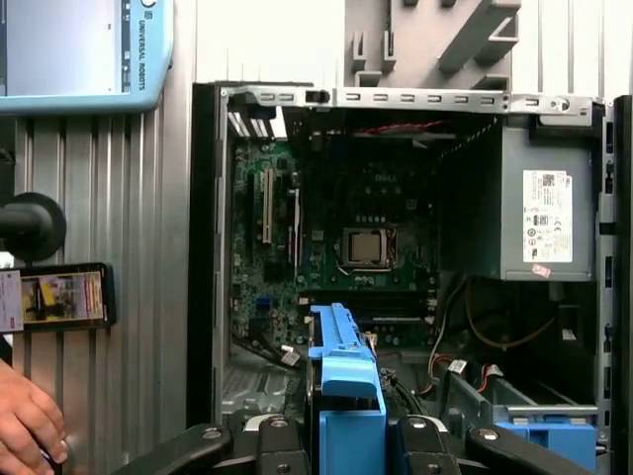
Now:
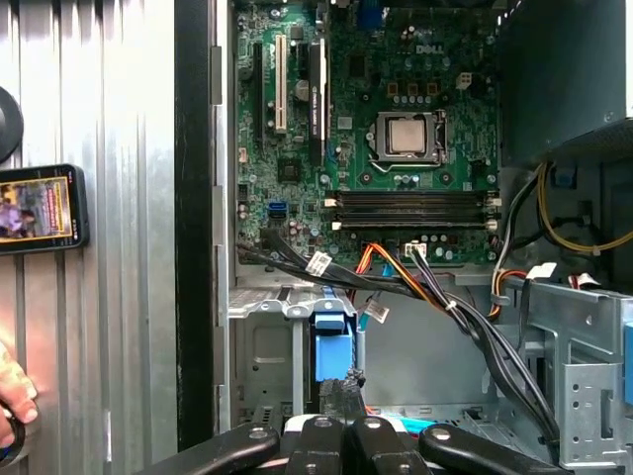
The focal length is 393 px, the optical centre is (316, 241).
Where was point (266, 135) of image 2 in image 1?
[256, 243]
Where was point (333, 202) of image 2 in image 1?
[306, 300]
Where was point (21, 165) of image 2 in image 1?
[63, 259]
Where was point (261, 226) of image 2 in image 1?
[250, 315]
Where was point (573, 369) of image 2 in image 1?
hidden
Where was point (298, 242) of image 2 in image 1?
[278, 328]
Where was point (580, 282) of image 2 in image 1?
[488, 373]
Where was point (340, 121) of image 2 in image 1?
[314, 233]
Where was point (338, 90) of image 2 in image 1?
[313, 209]
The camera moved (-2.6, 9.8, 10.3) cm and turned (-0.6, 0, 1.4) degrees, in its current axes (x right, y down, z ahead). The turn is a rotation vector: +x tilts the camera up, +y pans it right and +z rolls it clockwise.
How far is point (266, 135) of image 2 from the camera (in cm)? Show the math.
Same point in image 1: (256, 243)
Lens distortion: small
Without the rotation = (256, 243) rotated by (0.6, 0, -1.4) degrees = (256, 240)
Disparity in y = 240 − 135 = 105 px
Pixels from centre = 240 − 241 = -1 px
Depth = (focal length × move down − pixels from centre × move ahead) / disparity = (393 × 9.8 − (-1) × 10.3) / 105 = (3851.4 − (-10.3)) / 105 = 3861.7 / 105 = 36.8 cm
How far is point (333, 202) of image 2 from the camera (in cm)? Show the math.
Same point in image 1: (306, 300)
Lens distortion: small
Without the rotation = (306, 300) rotated by (0.6, 0, -1.4) degrees = (307, 296)
Disparity in y = 296 − 202 = 94 px
Pixels from centre = 296 − 241 = 55 px
Depth = (focal length × move down − pixels from centre × move ahead) / disparity = (393 × 9.8 − 55 × 10.3) / 94 = (3851.4 − 566.5) / 94 = 3284.9 / 94 = 34.9 cm
